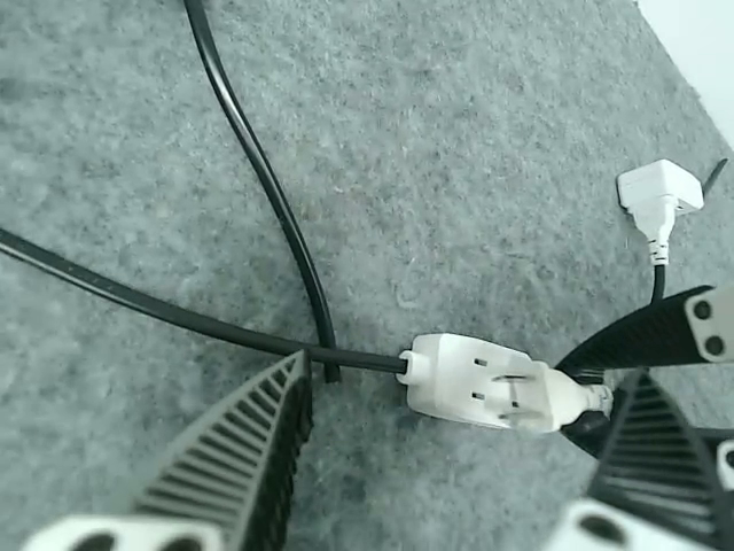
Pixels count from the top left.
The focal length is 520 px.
| more remote of the spot at (490,295) and the socket at (459,382) | spot at (490,295) |
| nearer of the spot at (218,30) and the spot at (526,84) | spot at (218,30) |
| viewer distance to the spot at (8,82) (centimetres) | 13.3 |
| range to the spot at (515,220) (centimetres) | 24.6 |
| nearest to cam (the spot at (150,196)|the spot at (350,70)) | spot at (150,196) |
| 3D distance between the socket at (459,382) and the spot at (8,82) (centimetres) | 16.0 |
